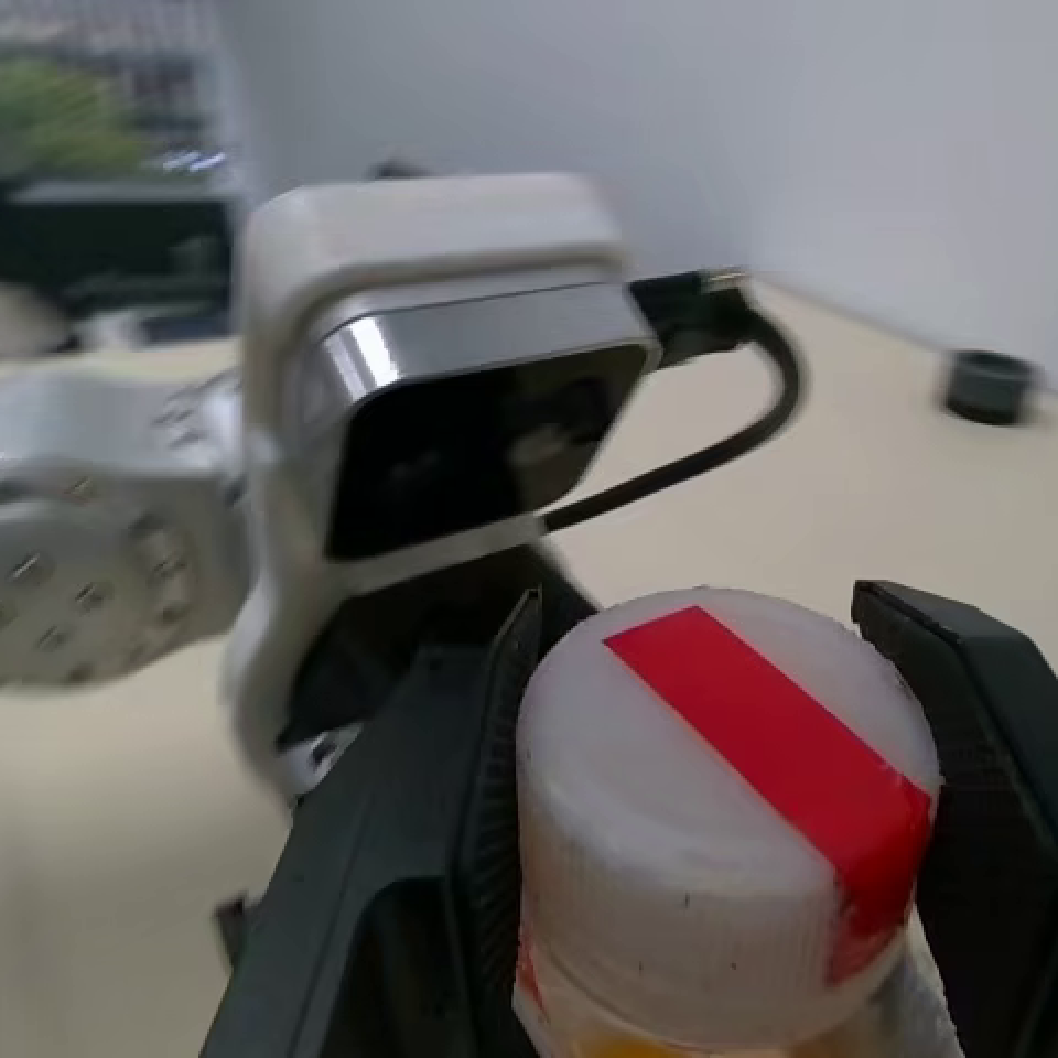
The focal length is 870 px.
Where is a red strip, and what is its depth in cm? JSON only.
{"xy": [825, 781], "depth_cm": 7.3}
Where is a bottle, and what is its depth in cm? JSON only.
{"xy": [732, 770], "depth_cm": 7.5}
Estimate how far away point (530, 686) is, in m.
0.09
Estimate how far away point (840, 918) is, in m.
0.07
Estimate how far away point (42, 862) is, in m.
0.24
